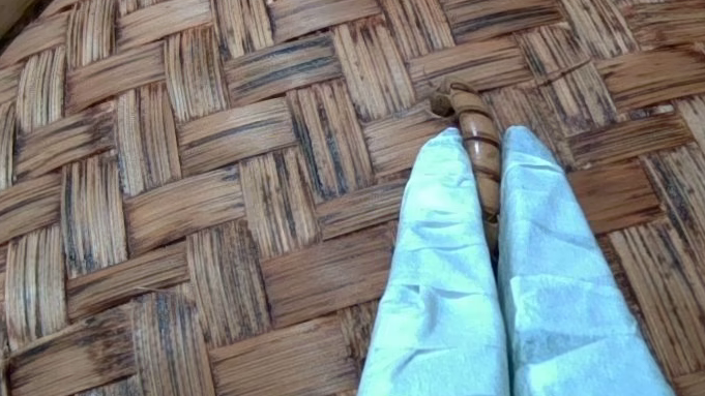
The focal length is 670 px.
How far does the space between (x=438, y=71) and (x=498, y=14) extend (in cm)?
2.1

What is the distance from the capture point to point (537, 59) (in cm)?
14.4

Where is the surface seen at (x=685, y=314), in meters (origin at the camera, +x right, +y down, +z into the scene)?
(0.060, 0.021, 0.115)

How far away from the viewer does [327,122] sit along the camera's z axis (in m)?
0.145

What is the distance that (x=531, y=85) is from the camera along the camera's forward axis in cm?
14.1

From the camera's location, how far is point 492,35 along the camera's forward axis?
149 millimetres

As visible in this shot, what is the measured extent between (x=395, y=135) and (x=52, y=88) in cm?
9.0

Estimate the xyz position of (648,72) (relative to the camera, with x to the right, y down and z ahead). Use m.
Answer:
(0.064, -0.027, 0.138)

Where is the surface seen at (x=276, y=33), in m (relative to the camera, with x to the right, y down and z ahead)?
(-0.018, -0.040, 0.161)

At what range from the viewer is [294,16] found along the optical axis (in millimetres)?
162

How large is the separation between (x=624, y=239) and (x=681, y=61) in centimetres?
4.6

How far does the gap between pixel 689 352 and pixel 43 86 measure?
15.8cm

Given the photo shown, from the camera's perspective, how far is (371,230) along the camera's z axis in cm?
13.2

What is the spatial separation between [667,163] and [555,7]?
4.6cm

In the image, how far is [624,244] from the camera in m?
0.121

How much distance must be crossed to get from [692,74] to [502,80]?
0.041 m

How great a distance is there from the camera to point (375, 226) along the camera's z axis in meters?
0.132

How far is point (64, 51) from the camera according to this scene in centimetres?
17.7
